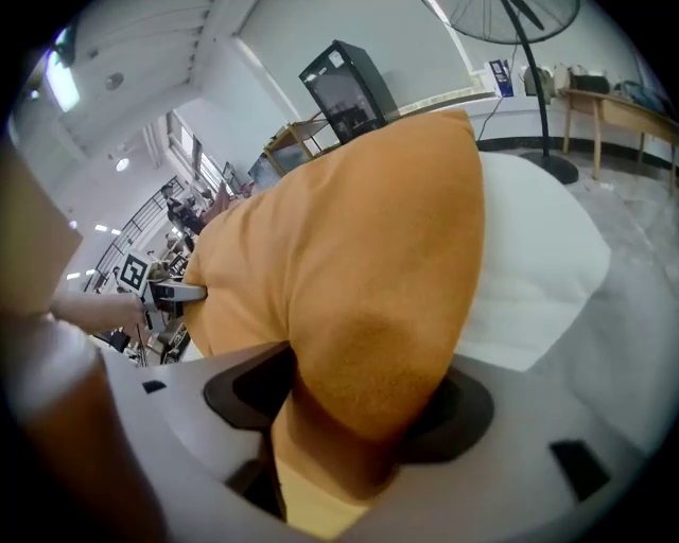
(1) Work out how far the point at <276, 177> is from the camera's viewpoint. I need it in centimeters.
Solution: 146.4 centimeters.
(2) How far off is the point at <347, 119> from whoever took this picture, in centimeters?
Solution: 84.5 centimeters.
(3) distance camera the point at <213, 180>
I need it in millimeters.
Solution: 4023 millimeters.
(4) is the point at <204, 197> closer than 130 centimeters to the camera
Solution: No.
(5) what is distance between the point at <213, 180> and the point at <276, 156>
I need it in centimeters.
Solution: 477.9 centimeters.
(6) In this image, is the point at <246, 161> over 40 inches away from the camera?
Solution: Yes.
